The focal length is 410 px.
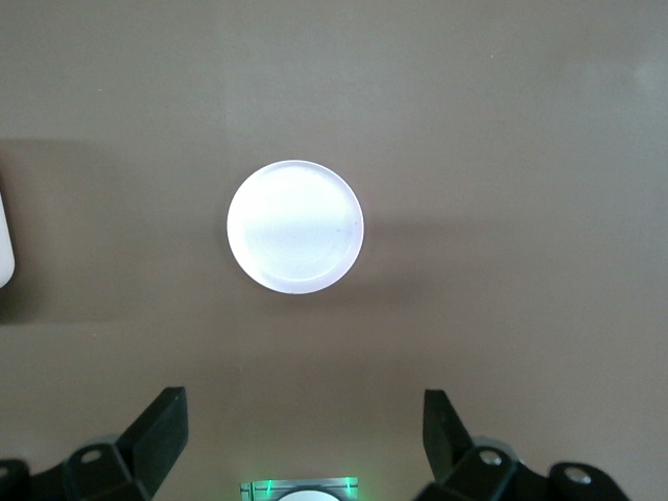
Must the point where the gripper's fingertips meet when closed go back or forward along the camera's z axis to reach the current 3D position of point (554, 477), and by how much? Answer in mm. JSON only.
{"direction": "back", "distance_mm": 66}

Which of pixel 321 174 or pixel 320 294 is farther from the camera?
pixel 320 294

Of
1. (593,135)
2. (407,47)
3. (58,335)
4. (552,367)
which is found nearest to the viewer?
(407,47)

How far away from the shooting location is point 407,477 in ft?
2.229

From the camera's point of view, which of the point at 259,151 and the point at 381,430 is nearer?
the point at 259,151

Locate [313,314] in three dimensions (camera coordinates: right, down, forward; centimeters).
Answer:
(-3.4, 9.2, 60.2)

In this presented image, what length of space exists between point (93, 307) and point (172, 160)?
250mm

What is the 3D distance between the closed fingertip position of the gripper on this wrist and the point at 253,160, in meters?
0.435

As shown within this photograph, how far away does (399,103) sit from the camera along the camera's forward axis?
1.751ft

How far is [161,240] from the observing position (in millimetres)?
567

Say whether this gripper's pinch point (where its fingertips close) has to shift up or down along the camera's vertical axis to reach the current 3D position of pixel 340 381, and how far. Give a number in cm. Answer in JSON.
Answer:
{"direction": "down", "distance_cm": 14.1}

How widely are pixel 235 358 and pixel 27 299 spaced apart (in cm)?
31.1

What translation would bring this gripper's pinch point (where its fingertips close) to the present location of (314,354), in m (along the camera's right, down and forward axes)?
(-0.023, 0.096, 0.453)

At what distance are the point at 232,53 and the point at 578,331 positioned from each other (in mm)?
644

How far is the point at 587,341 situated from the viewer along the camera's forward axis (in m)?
0.630

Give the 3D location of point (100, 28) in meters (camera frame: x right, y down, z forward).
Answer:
(-0.295, -0.280, 0.499)

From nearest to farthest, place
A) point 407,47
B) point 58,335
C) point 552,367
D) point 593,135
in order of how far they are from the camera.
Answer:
point 407,47
point 593,135
point 58,335
point 552,367

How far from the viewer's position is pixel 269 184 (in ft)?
1.802

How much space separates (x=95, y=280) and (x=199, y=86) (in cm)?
31.2

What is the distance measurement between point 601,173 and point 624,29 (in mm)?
184

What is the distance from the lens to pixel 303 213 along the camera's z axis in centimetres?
56.2

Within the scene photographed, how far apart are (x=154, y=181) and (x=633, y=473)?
0.910 metres

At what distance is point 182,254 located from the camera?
1.879 ft

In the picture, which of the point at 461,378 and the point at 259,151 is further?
the point at 461,378

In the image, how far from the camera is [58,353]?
0.603 metres

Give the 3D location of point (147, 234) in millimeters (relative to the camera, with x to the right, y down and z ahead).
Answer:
(-265, -26, 564)

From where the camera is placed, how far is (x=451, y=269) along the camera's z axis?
0.593 meters
